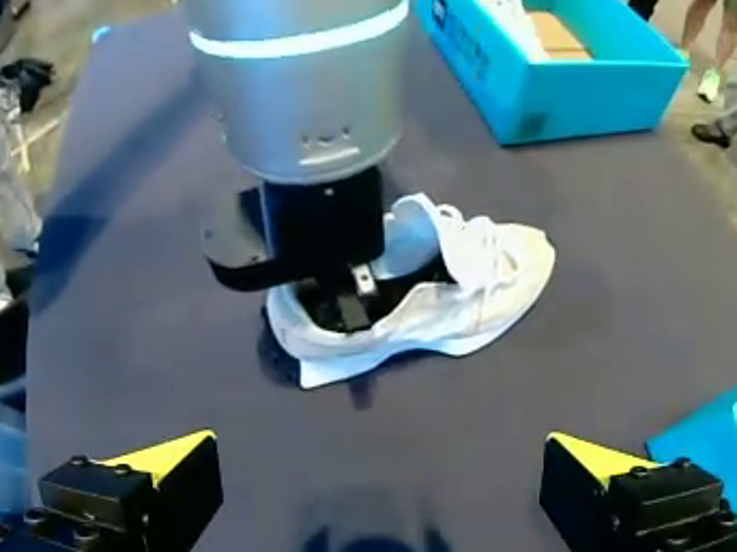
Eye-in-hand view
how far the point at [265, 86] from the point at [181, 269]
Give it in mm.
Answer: Around 361 millimetres.
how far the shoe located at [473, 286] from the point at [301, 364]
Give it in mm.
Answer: Around 170 millimetres.
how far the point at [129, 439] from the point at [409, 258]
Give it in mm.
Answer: Around 325 millimetres.
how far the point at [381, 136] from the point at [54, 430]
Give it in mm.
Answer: Around 455 millimetres.
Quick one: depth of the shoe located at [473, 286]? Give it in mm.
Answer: I'd estimate 374 millimetres.
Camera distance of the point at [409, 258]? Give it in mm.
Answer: It's about 370 millimetres away.
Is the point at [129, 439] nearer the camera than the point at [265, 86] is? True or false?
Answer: false
